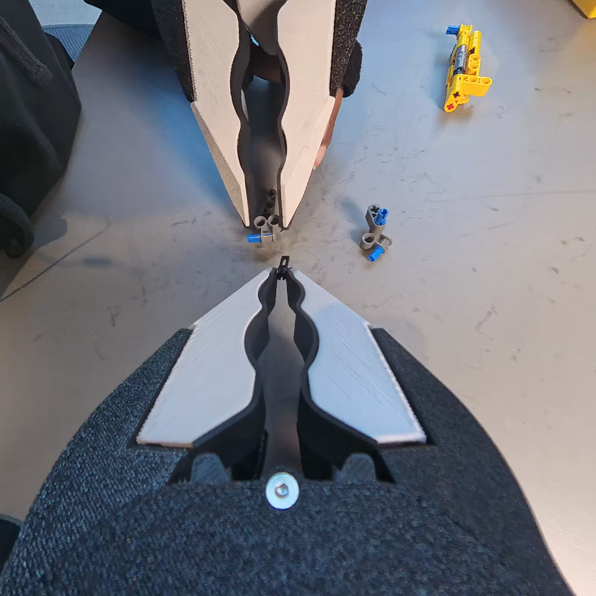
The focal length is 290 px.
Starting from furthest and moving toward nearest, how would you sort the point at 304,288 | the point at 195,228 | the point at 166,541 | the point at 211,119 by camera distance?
1. the point at 195,228
2. the point at 211,119
3. the point at 304,288
4. the point at 166,541

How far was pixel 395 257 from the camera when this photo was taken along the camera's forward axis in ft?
0.574

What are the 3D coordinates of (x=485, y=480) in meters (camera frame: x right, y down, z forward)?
(0.036, 0.035, 0.058)

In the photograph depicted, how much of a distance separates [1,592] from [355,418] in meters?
0.065

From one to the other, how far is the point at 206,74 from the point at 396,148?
12.9 cm

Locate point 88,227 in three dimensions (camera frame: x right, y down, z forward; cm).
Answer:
(-13.7, -4.6, 18.6)

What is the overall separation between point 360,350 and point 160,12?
168 millimetres

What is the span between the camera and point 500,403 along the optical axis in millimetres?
146

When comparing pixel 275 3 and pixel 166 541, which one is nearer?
pixel 166 541

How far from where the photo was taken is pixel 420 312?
0.535 ft

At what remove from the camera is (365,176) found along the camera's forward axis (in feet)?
0.644

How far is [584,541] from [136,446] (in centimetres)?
18.1

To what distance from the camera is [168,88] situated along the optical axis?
0.231m

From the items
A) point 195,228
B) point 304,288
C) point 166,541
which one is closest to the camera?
point 166,541

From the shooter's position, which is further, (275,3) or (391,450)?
(275,3)

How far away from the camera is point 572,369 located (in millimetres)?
152

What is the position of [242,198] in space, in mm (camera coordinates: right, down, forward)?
(-30, -53, 155)

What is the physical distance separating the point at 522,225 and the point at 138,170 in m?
0.250

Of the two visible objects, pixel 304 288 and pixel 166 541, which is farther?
pixel 304 288

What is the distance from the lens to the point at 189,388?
74 mm

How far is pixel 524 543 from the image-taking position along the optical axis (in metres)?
0.050

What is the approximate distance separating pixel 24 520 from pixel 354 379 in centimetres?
17.1

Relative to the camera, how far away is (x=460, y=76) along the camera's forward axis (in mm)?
203
